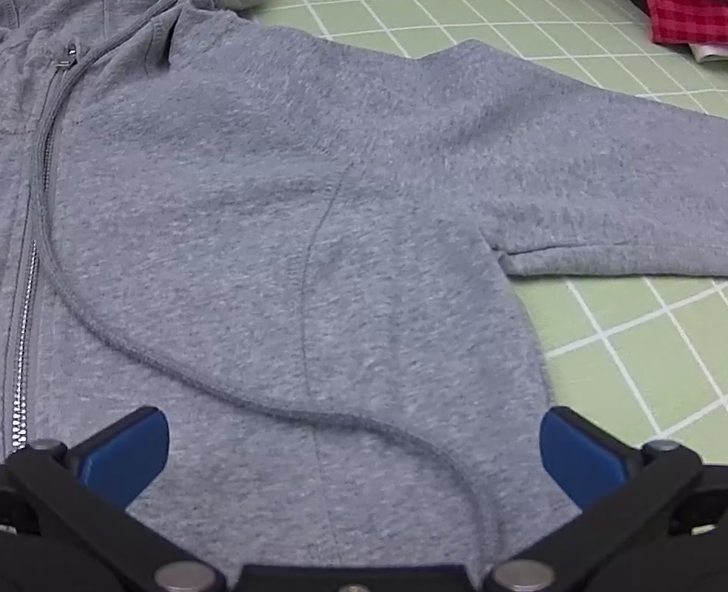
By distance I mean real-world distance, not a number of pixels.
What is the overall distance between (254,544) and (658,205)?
232 mm

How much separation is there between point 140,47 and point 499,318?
219mm

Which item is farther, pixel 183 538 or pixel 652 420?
pixel 652 420

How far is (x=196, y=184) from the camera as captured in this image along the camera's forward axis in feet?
0.75

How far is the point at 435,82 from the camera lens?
0.29 metres

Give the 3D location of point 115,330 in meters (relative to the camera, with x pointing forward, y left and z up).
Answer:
(0.188, 0.086, -0.013)

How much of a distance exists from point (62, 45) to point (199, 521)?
27.2 cm

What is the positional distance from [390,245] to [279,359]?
6.1cm

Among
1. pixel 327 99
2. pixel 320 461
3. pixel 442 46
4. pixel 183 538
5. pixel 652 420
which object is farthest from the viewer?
pixel 442 46

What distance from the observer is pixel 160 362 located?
18.2cm

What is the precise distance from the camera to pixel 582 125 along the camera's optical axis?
287 mm

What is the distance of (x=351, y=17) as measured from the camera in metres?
0.34

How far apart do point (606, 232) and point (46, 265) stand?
22.9 centimetres

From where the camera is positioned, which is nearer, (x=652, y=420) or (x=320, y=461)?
(x=320, y=461)

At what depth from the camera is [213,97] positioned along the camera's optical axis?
25.0cm

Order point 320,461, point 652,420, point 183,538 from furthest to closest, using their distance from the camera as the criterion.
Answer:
point 652,420 → point 320,461 → point 183,538

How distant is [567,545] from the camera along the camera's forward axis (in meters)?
0.06

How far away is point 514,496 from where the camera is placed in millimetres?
164

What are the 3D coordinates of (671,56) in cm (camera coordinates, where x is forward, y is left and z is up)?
(36.4, -23.2, 17.7)

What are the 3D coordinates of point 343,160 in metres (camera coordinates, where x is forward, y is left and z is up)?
(0.242, 0.009, 0.057)

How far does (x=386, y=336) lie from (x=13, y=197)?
0.571 ft

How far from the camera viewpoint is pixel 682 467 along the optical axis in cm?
7.9

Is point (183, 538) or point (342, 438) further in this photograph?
point (342, 438)
